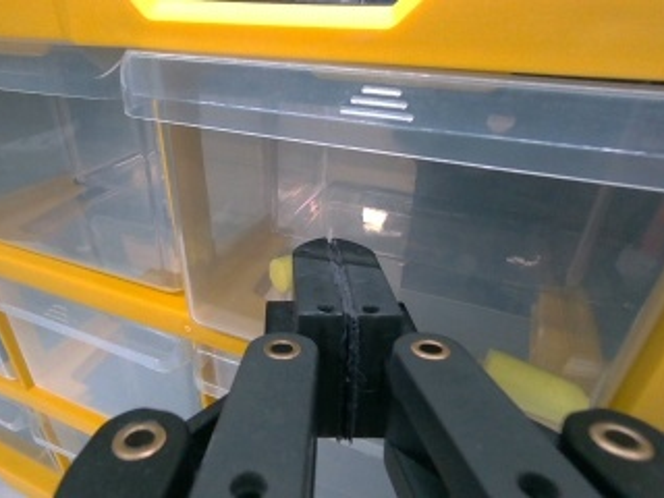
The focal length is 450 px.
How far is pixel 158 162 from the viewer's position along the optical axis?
12.4 centimetres

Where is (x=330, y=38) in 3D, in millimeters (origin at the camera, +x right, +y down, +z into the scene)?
(0, -39, 83)

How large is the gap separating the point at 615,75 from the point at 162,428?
8.4 centimetres

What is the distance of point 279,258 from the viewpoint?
12.7 centimetres

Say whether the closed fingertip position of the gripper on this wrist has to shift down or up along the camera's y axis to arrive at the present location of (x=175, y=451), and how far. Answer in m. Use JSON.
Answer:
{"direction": "down", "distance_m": 0.019}

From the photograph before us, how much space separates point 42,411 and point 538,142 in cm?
26.3

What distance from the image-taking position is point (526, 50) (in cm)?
7.4

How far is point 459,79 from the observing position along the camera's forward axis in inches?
3.20

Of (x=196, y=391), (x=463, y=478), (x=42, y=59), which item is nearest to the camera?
(x=463, y=478)

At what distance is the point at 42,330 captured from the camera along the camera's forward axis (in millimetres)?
200

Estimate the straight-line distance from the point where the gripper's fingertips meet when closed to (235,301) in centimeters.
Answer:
3.9

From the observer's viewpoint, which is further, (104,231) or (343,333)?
(104,231)

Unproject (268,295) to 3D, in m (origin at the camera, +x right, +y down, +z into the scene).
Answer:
(-0.019, 0.014, 0.135)

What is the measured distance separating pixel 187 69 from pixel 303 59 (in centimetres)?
2.8

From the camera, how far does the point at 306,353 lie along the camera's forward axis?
71mm

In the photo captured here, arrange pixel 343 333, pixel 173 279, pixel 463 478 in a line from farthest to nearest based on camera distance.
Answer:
pixel 173 279 > pixel 343 333 > pixel 463 478

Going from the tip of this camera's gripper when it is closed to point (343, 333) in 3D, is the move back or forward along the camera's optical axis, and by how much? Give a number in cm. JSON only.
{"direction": "back", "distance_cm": 2.9}

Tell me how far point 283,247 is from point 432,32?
0.071 metres

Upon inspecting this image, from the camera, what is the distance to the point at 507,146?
0.279ft

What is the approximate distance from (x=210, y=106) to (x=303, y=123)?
2.3 cm

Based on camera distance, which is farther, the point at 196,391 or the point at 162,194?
the point at 196,391

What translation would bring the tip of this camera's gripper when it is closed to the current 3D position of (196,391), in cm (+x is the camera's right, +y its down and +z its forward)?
(-5.2, 5.0, 6.1)

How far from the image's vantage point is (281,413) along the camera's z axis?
58mm

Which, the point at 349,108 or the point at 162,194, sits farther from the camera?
the point at 162,194

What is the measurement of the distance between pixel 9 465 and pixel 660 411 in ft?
1.208

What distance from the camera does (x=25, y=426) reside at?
23.5 centimetres

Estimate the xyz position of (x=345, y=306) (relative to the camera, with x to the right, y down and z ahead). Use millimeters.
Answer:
(2, 11, 86)
